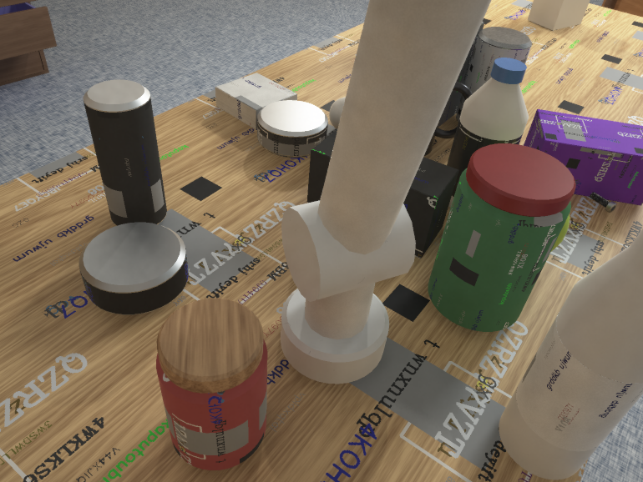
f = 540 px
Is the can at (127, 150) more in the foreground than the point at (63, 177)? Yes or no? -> Yes.
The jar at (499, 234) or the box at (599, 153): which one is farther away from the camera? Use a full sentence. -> Comparing the box at (599, 153) and the jar at (499, 234), the more distant object is the box.
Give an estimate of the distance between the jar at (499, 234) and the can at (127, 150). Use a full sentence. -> The direct distance between the jar at (499, 234) and the can at (127, 150) works out to 12.2 inches.
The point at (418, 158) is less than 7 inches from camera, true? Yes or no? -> No.
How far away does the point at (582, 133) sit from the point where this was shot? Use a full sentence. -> From the viewpoint of this photo, the point at (582, 133) is 23.8 inches away.
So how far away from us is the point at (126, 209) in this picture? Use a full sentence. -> The distance from the camera to the point at (126, 209) is 19.5 inches.
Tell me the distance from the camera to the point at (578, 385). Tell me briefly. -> The depth of the point at (578, 385) is 11.9 inches.
